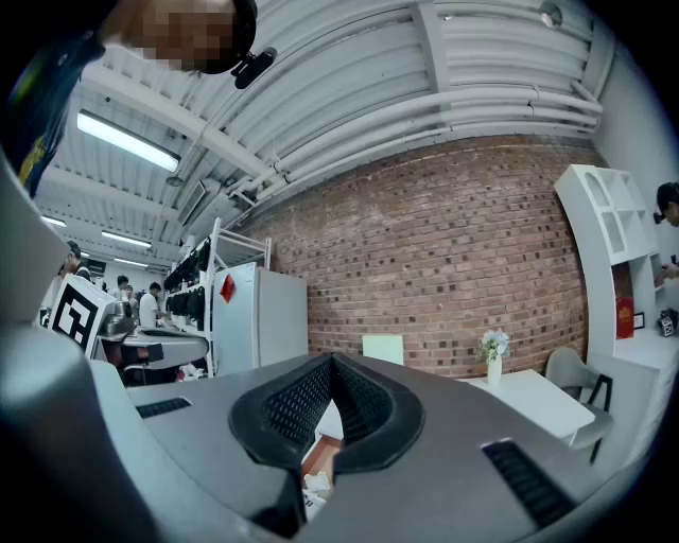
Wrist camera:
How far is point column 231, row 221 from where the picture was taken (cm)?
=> 205.0 centimeters.
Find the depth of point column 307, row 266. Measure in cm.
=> 143.3 centimeters.
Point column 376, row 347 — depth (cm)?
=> 91.8 centimeters.
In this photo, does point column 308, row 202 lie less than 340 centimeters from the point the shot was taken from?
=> Yep.
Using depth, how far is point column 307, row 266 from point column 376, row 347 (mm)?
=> 887 millimeters.
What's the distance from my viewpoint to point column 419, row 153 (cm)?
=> 110.5 centimeters.
